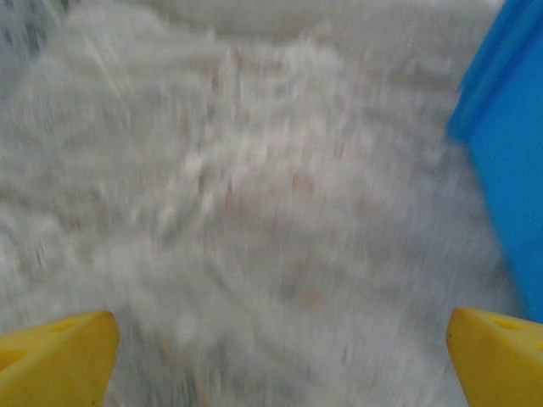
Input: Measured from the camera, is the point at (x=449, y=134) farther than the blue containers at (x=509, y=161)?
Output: Yes.
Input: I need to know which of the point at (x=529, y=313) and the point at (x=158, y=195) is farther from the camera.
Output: The point at (x=158, y=195).
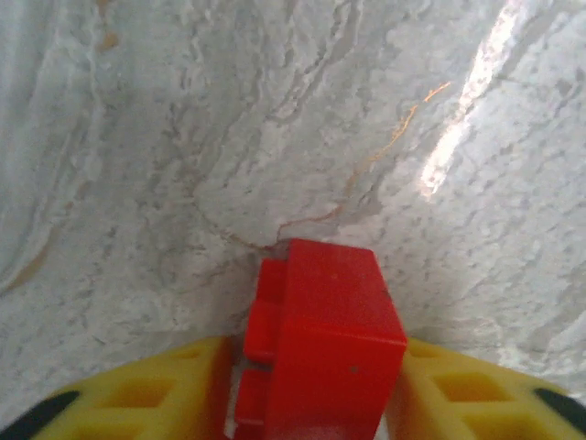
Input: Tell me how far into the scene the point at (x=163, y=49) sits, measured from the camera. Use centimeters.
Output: 6.8 centimetres.
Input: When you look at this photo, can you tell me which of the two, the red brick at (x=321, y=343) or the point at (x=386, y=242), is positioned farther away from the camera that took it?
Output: The point at (x=386, y=242).
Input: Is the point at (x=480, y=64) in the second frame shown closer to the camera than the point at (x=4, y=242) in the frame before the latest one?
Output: Yes.
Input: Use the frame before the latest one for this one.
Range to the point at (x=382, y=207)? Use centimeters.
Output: 20.1 centimetres.
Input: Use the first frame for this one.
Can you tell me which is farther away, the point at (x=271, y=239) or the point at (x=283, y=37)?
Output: The point at (x=283, y=37).
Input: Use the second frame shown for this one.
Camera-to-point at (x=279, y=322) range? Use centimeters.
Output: 6.2 centimetres.
